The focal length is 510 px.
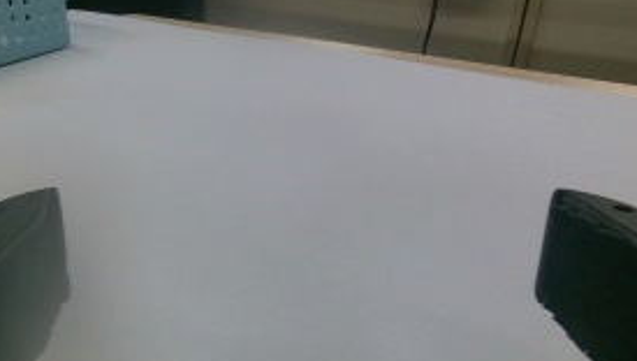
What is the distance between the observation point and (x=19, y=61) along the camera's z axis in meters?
0.45

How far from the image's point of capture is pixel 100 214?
235 mm

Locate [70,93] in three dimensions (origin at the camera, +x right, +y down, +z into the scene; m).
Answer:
(-0.196, -0.069, 0.376)

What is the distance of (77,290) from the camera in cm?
19.0

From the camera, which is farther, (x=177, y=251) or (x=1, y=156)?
(x=1, y=156)

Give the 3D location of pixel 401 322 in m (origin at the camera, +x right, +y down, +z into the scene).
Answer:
(0.029, 0.051, 0.188)

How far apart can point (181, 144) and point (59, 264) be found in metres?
0.23

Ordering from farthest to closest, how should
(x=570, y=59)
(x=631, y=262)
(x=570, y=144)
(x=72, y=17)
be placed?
(x=570, y=59) → (x=72, y=17) → (x=570, y=144) → (x=631, y=262)

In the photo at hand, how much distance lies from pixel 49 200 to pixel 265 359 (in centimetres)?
10.8

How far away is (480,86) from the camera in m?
0.41

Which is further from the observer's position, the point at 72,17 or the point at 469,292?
the point at 72,17

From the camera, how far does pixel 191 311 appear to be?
18.5 centimetres

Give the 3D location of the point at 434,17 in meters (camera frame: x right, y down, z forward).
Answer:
(0.326, -0.469, 1.484)

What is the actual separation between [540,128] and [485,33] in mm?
1215

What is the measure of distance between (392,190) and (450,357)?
0.11 m

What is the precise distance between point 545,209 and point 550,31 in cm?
130.8

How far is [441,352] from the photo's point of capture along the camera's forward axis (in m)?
0.18

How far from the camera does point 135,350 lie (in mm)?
167

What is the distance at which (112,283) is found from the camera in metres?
0.20

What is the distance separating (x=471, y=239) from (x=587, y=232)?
0.15m

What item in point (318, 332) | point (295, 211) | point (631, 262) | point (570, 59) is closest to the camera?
point (631, 262)

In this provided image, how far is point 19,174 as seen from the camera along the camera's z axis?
0.862 feet

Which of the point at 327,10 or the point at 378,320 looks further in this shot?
the point at 327,10
